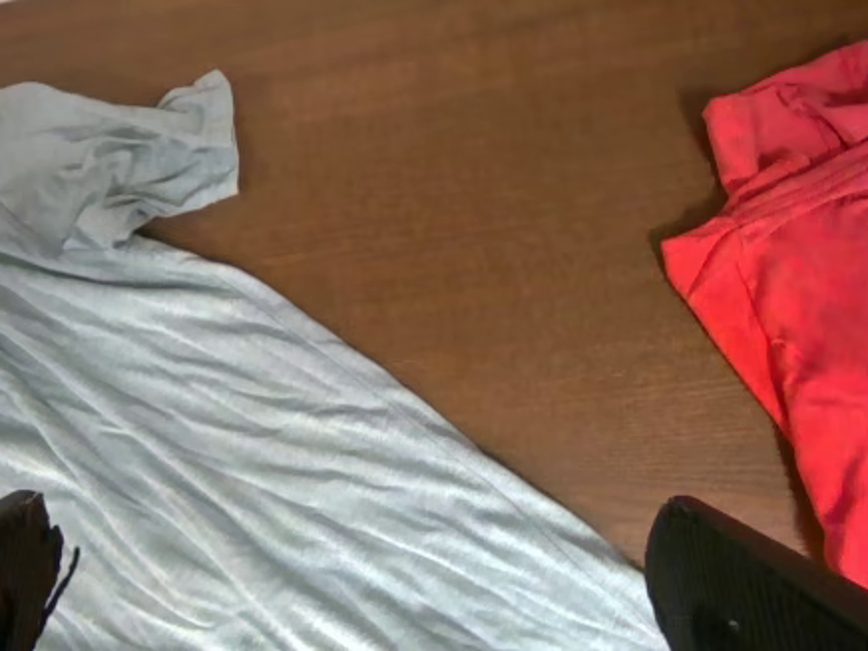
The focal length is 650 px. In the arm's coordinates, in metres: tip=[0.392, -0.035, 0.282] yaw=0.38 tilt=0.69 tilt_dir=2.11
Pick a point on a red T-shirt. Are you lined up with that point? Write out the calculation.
Red T-shirt: at (855, 333)
Going straight down, the gripper lands at: (417, 475)
Error right in the picture ~ 0.236 m
Error up in the picture ~ 0.077 m
Picture right, in the arm's axes = (cos(yaw), sin(yaw)) = (cos(0.38), sin(0.38)) = (0.929, 0.371)
Picture up, in the arm's axes = (-sin(yaw), cos(yaw)) = (-0.371, 0.929)
Move = error right * picture right + error up * picture up = 0.236 * (0.929, 0.371) + 0.077 * (-0.371, 0.929) = (0.191, 0.159) m
Goal = tip + move = (0.392, -0.035) + (0.191, 0.159) = (0.583, 0.124) m
Distance to move = sqrt(0.191**2 + 0.159**2) = 0.249 m
Lined up (within 0.02 m)? 0.249 >= 0.02, so no
